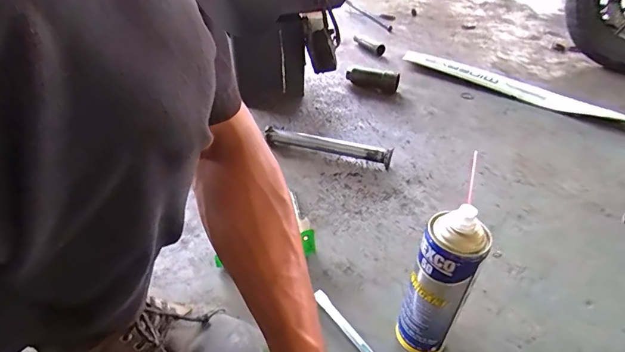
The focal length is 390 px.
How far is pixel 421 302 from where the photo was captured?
438mm

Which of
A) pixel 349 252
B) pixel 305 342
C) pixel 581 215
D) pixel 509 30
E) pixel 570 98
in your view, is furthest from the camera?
pixel 509 30

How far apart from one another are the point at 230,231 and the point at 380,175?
0.509 m

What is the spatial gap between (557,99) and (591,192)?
39.1cm

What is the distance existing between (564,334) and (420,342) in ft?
0.694

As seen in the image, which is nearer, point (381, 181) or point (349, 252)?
point (349, 252)

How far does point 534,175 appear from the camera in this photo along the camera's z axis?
2.547ft

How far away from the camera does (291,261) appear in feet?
1.045

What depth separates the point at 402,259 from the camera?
1.991 feet

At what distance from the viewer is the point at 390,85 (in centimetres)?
103.8

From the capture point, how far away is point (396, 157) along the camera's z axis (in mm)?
840

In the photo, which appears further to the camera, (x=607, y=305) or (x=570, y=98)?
(x=570, y=98)

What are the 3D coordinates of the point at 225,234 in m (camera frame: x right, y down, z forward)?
(-0.073, 0.049, 0.323)

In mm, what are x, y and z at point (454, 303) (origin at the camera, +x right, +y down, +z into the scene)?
(152, 137, 412)

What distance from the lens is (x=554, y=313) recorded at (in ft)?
1.791

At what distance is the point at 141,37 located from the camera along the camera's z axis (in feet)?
0.460

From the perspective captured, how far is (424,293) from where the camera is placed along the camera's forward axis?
0.427m

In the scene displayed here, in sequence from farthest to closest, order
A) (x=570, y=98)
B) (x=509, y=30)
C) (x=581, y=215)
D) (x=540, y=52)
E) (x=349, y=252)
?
(x=509, y=30), (x=540, y=52), (x=570, y=98), (x=581, y=215), (x=349, y=252)

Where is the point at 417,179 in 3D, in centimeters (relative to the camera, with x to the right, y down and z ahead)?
(21.3, 0.8, 77.9)

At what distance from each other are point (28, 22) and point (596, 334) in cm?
67.2

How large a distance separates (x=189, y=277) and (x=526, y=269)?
51.9cm

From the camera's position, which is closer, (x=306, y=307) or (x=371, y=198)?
(x=306, y=307)

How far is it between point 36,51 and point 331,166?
692 mm
